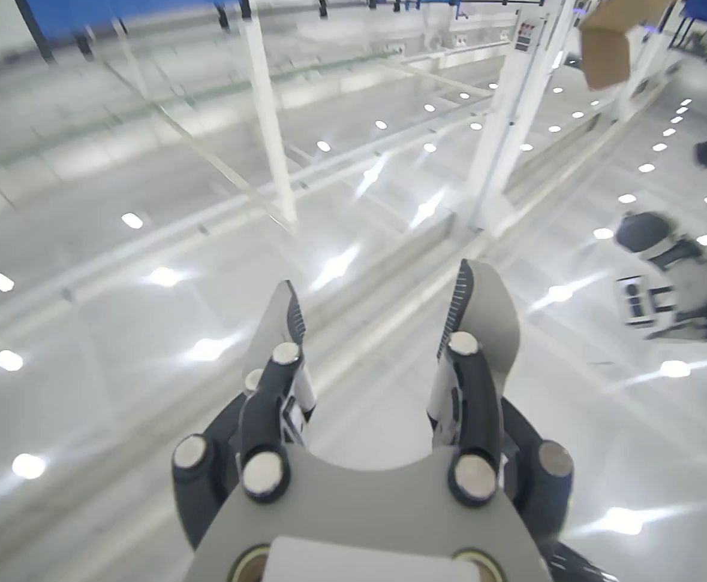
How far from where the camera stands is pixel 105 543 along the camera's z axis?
9.151 feet

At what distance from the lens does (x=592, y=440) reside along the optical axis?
115.74 inches

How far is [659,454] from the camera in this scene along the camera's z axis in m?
2.707

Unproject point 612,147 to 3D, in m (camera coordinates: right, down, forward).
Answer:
(5.255, -2.891, 5.278)

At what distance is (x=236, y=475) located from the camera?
69 mm

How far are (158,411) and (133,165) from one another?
12.525ft

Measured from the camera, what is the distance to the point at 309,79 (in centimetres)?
502.8

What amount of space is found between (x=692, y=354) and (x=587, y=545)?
2589 mm

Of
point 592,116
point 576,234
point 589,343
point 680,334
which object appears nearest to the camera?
point 680,334

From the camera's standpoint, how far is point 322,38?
4968 mm

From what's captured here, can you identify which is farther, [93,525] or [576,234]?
[576,234]

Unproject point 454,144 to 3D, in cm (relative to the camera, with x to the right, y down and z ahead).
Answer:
(204.1, -286.4, 540.8)

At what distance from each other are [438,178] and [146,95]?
192.60 inches

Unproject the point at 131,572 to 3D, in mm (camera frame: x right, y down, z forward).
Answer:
(-2270, 2885, 2779)

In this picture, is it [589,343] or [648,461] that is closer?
[648,461]

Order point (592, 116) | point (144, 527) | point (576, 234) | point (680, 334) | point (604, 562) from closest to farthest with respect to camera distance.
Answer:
1. point (680, 334)
2. point (604, 562)
3. point (144, 527)
4. point (576, 234)
5. point (592, 116)

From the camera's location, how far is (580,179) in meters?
5.017

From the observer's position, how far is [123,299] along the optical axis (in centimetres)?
362.0

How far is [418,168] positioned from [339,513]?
5699 mm

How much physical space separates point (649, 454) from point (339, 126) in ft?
21.029

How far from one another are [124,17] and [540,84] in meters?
4.562

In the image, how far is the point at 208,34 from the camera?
4.192 metres
